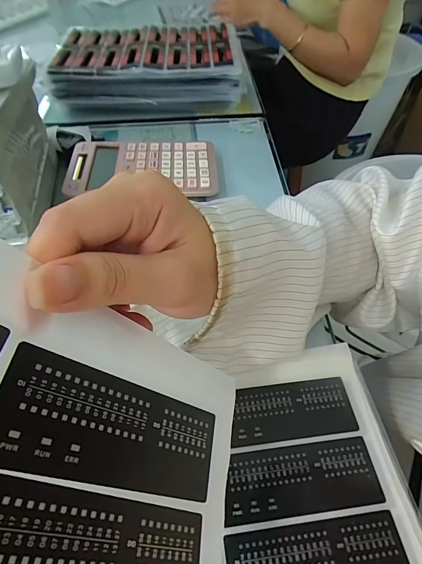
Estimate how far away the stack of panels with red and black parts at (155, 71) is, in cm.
56.8
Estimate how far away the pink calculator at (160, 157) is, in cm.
43.8
